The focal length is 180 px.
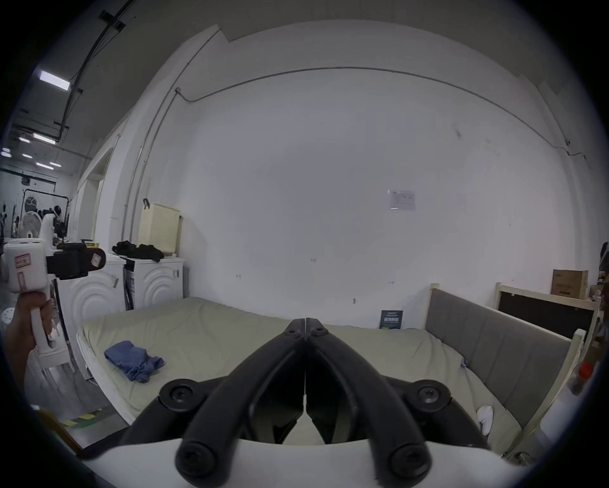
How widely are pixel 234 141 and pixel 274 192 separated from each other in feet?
2.743

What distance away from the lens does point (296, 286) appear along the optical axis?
1386 mm

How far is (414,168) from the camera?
1.240m

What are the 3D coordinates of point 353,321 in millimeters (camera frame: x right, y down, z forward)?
(374, 596, 1276)

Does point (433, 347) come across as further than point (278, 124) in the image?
No

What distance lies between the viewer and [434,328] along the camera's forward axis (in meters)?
0.901

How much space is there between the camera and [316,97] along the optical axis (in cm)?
146.2

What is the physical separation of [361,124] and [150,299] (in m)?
2.364

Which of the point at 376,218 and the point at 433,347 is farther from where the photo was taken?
the point at 376,218

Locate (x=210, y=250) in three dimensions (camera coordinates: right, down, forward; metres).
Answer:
(-0.906, 0.057, 1.581)

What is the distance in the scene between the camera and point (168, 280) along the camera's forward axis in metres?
1.293

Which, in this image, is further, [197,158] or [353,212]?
[197,158]

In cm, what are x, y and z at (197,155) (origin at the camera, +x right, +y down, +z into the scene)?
(-127.8, -105.9, 174.1)

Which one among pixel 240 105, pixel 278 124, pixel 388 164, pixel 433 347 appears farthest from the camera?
pixel 240 105

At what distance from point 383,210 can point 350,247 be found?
1.279ft

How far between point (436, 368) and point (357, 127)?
1.810 m

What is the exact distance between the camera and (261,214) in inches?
58.60

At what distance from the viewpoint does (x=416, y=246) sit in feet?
3.982

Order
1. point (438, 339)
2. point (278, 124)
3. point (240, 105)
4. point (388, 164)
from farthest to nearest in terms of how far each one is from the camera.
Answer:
point (240, 105) > point (278, 124) > point (388, 164) > point (438, 339)

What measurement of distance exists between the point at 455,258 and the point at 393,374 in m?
1.095

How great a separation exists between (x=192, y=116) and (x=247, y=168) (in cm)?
167.9

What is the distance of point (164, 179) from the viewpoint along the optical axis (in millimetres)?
1866

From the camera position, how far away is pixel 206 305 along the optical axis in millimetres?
1285
